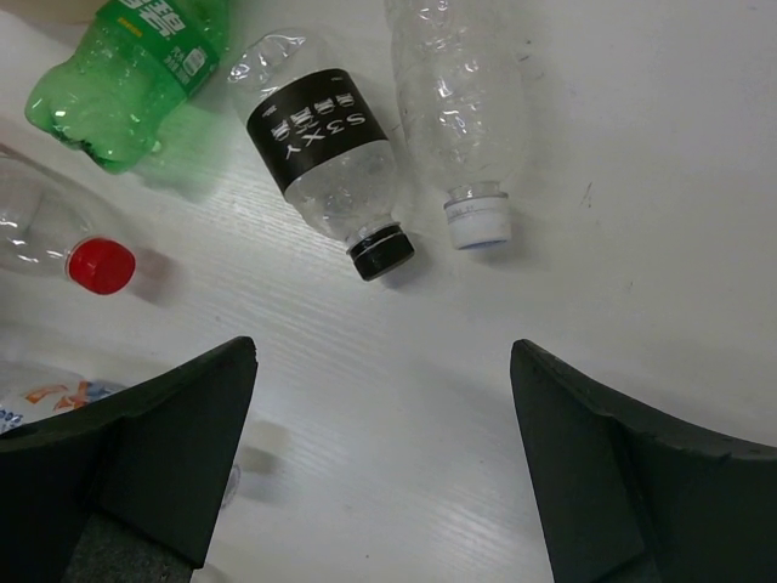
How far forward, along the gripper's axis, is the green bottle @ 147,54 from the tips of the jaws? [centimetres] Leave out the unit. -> 18.1
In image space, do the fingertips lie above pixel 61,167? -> no
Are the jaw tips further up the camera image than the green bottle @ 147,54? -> no
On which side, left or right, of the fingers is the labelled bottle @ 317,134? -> left
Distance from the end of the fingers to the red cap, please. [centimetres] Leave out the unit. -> 20.8
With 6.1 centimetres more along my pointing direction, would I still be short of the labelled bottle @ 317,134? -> yes
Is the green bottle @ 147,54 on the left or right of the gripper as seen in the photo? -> left
